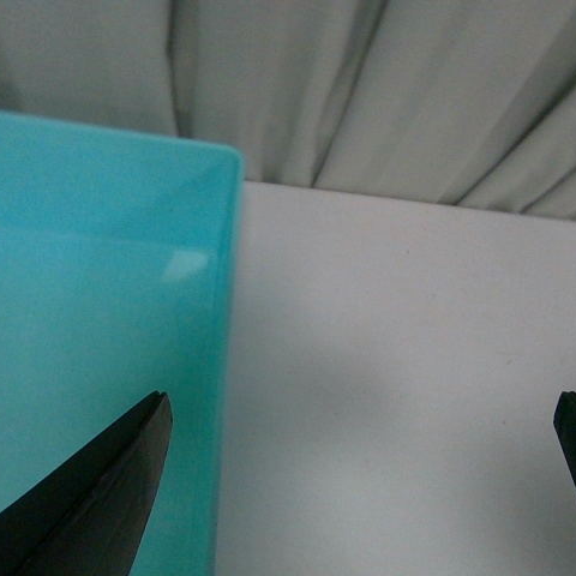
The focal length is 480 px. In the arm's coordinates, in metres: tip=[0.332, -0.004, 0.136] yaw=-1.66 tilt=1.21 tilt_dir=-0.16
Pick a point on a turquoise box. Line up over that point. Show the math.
Turquoise box: pixel (75, 301)
Going straight down, the gripper lands at: (240, 574)
Gap right in the picture ≈ -0.137 m
Gap up in the picture ≈ 0.162 m
Picture right, in the arm's axes = (cos(yaw), sin(yaw)) = (cos(-1.66), sin(-1.66)) = (-0.089, -0.996)
Picture up, in the arm's axes = (-sin(yaw), cos(yaw)) = (0.996, -0.089)
Move = gap right · picture right + gap up · picture up = -0.137 · (-0.089, -0.996) + 0.162 · (0.996, -0.089) = (0.174, 0.122) m
Target = tip + move = (0.332, -0.004) + (0.174, 0.122) = (0.506, 0.118) m
Distance to move = √(0.174² + 0.122²) = 0.213 m
Already lined up (within 0.02 m)? 0.213 ≥ 0.02, so no
